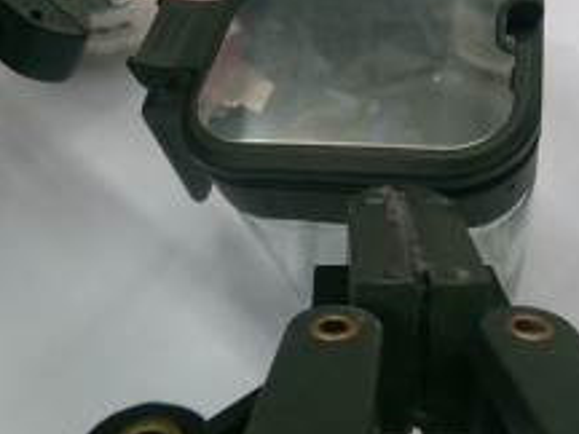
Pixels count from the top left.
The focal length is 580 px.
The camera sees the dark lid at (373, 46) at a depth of 10 cm.
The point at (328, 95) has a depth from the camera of 10 cm.
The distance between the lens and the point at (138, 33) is 25 cm.
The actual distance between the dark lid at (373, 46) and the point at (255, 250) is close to 11 cm.
